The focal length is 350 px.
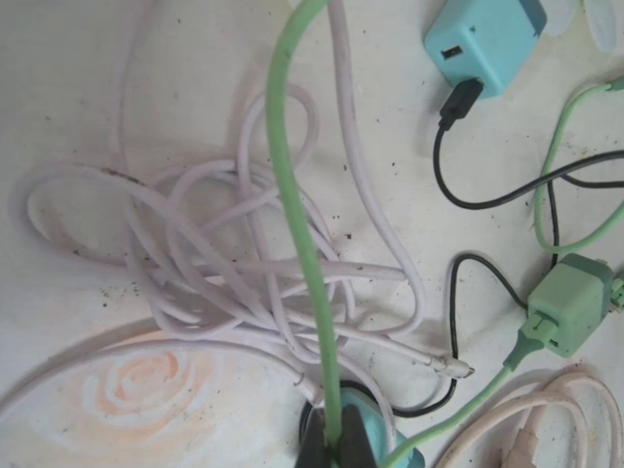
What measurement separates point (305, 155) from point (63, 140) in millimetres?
80

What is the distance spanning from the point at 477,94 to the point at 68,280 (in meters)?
0.177

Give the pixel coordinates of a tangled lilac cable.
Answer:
[227,231]

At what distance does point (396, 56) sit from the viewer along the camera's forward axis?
6.23 inches

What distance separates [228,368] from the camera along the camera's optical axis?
0.472 feet

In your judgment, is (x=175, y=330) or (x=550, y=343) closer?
(x=175, y=330)

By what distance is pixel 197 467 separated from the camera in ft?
0.471

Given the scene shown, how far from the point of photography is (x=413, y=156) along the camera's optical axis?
0.168 metres

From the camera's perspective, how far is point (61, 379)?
0.122 meters

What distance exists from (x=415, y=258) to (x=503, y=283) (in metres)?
0.067

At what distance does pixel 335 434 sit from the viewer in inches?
3.15

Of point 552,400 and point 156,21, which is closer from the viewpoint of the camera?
point 156,21

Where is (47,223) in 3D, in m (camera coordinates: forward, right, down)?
(0.116, -0.082, -0.003)

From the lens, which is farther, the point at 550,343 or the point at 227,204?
the point at 550,343

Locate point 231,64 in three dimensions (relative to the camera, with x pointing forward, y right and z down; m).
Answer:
(0.132, -0.029, -0.059)

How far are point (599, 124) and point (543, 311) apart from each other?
0.438 feet

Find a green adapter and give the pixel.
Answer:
(567, 310)

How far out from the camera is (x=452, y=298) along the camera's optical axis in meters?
0.182

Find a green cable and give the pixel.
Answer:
[281, 118]

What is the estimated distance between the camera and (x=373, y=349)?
0.171 m
